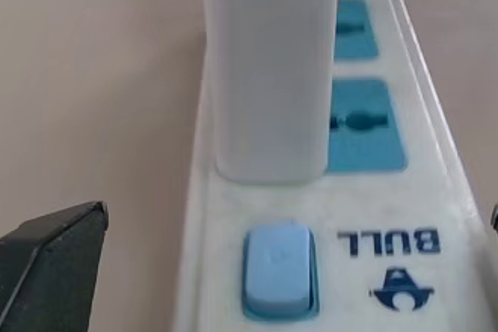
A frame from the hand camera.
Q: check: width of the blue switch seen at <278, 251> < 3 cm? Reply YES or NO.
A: YES
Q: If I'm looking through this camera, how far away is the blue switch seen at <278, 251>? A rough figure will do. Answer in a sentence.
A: From the viewpoint of this photo, the blue switch seen at <278, 251> is 11 cm away.
